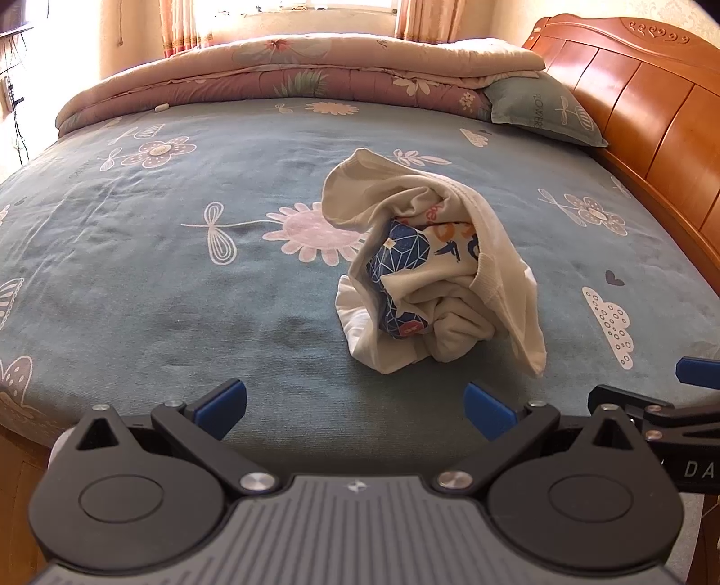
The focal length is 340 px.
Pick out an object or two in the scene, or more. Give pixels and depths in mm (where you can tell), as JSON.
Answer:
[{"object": "crumpled cream shirt", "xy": [432, 270], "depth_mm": 229}, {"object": "teal bed sheet", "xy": [180, 279], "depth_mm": 331}, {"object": "teal pillow", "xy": [545, 108], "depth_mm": 792}, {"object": "folded pink floral quilt", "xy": [293, 72], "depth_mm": 861}, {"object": "wooden headboard", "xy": [653, 117]}]

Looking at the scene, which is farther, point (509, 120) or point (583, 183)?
point (509, 120)

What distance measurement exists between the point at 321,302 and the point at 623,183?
1.039 metres

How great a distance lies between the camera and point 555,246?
0.444 m

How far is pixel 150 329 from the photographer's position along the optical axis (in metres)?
0.285

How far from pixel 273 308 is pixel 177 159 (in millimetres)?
456

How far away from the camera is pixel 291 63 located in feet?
2.774

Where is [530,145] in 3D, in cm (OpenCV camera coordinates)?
(50.9, -46.2, 80.5)

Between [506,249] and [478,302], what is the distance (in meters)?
0.046

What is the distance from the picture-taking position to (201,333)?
29.0 cm

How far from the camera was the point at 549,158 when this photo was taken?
75.7cm

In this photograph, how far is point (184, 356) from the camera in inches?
10.70

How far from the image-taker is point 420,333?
0.862 ft

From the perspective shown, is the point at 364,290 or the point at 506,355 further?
the point at 506,355

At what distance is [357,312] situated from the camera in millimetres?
309

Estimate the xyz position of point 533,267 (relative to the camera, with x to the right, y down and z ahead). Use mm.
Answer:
(236, -48, 401)

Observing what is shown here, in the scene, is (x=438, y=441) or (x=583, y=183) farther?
(x=583, y=183)

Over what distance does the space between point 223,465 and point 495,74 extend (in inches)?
48.82
